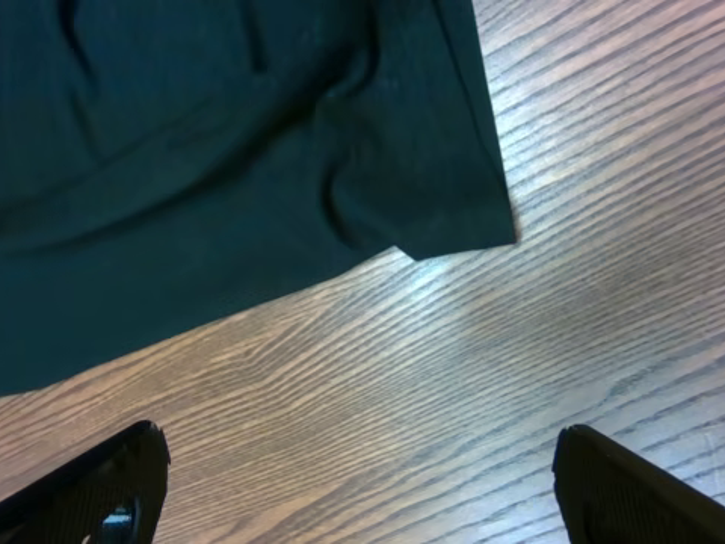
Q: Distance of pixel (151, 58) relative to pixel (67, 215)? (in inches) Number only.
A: 4.6
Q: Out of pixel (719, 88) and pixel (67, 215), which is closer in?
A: pixel (719, 88)
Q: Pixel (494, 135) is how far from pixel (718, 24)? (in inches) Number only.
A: 3.7
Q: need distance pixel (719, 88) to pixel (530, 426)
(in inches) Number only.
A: 6.6
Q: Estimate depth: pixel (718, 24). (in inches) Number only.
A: 7.7
